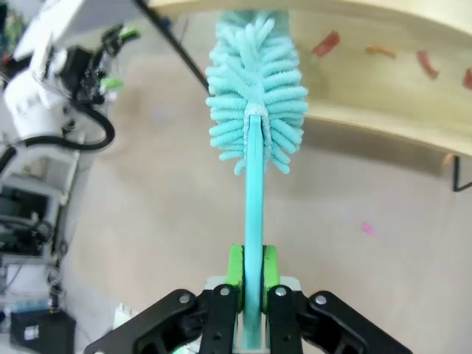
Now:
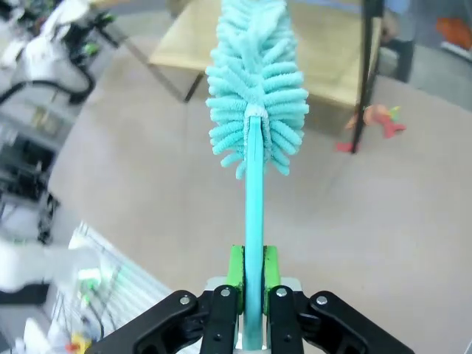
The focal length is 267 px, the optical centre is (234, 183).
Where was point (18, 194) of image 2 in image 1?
[18, 252]
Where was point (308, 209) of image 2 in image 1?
[427, 259]
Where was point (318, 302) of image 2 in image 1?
on the gripper
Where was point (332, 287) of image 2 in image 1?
[451, 325]
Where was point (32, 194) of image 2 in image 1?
[33, 249]
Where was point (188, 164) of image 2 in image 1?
[281, 233]
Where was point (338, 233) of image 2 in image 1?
[454, 275]
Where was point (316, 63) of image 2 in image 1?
[457, 114]
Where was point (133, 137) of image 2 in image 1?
[187, 203]
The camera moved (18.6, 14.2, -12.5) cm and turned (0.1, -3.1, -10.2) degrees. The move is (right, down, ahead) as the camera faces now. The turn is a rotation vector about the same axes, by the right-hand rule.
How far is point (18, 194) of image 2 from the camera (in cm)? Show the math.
Match in image 1: (18, 252)
Lens distortion: too large to triangulate
Depth by eye ≈ 169.6 cm
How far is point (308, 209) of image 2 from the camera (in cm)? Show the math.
Match in image 1: (427, 259)
Lens distortion: too large to triangulate
Depth by eye ≈ 46.5 cm
